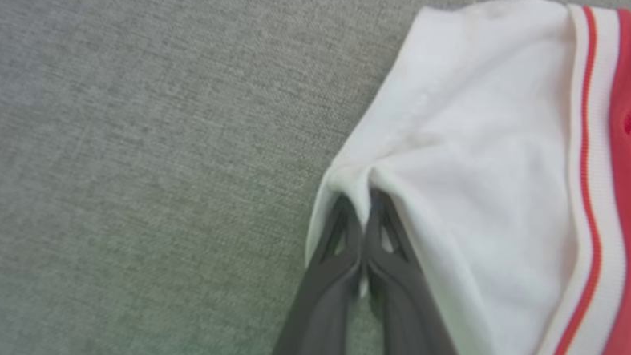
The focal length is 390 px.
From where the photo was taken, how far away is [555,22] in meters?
0.12

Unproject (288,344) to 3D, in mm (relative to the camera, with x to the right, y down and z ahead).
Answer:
(-4, 27, 64)

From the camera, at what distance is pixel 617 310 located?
0.333ft

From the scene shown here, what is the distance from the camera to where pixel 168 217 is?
0.351 ft

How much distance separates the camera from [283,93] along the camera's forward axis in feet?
0.38

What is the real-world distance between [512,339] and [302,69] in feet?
0.32

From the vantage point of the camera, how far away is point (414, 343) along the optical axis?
6.4cm

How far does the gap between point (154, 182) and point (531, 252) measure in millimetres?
106

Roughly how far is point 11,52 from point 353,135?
0.10 m

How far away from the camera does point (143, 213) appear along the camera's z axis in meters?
0.11

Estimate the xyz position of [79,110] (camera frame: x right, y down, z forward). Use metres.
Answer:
(-0.064, -0.018, 0.111)

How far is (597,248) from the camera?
0.10 meters

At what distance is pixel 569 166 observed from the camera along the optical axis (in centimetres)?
11.0

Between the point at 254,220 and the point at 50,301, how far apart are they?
5.4 centimetres

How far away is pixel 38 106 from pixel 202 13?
0.170 feet

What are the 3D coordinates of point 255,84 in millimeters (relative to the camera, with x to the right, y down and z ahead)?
(-18, -28, 117)

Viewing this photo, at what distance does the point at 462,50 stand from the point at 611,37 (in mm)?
50

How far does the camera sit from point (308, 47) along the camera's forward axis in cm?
12.1
